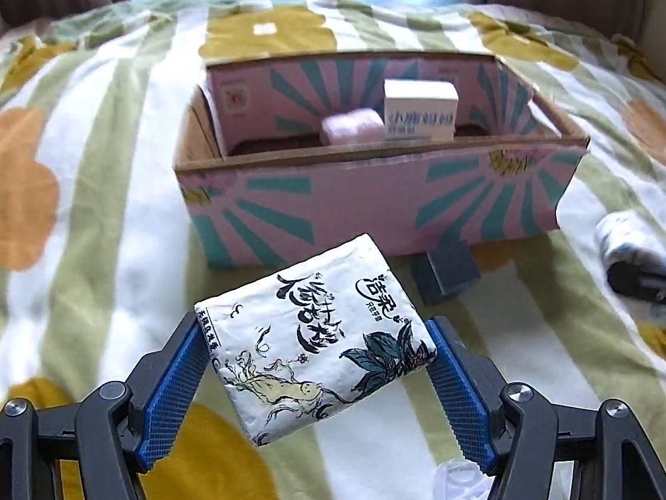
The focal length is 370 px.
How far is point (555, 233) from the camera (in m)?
0.30
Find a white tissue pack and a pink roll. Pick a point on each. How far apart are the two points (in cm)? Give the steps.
White tissue pack: at (313, 337), depth ≈ 9.9 cm
Pink roll: at (352, 129), depth ≈ 31.2 cm
Gap in the image plane ≈ 12.0 cm
Depth gap = 31.2 − 9.9 = 21.3 cm
Total distance = √(gap in the image plane² + depth gap²) = √(12.0² + 21.3²) = 24.4 cm
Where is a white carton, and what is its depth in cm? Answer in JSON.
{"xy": [421, 118], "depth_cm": 30.8}
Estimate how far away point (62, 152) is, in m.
0.33
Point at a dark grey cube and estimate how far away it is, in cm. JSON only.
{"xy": [446, 268], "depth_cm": 25.6}
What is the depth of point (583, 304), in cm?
25.2
